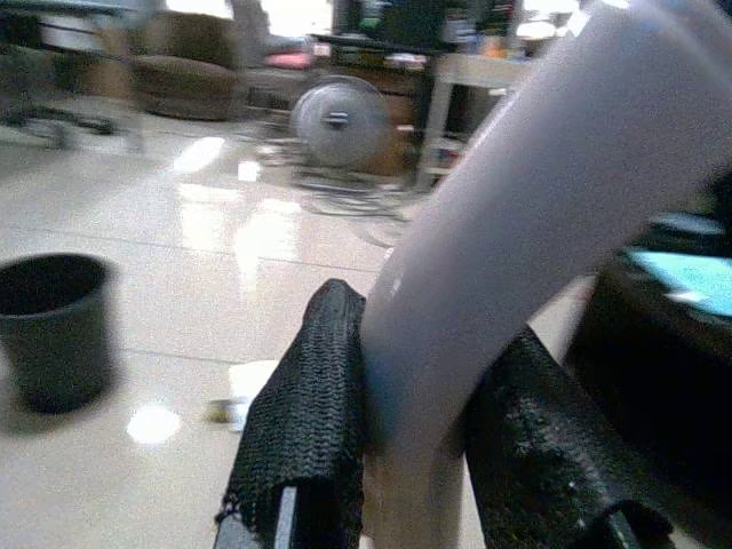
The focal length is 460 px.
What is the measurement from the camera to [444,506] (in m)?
0.084

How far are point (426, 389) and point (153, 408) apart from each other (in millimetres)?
1027

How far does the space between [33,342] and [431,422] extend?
96.8cm

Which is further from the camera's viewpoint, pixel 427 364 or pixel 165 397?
pixel 165 397

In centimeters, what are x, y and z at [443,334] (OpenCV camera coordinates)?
(1.1, 0.9, 6.5)

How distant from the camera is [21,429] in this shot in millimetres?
882

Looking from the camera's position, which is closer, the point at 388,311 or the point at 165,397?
the point at 388,311

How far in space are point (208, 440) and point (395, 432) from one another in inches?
36.78

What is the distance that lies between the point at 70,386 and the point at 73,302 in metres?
0.200

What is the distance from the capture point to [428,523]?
8.3cm

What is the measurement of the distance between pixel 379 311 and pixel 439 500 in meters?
0.037

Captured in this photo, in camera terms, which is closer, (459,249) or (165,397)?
(459,249)

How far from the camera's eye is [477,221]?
0.063m

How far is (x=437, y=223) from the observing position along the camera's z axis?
0.217ft

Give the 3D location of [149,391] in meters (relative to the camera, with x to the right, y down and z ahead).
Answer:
(-0.461, 0.256, 0.995)

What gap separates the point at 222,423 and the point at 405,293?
0.968 metres

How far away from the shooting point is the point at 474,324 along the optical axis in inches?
2.52

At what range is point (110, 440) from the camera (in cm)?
87.9

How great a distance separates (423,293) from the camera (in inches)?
2.58

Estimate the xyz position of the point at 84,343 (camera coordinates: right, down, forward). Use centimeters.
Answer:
(-53.3, 13.6, 88.2)

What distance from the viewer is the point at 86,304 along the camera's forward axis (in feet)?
2.809
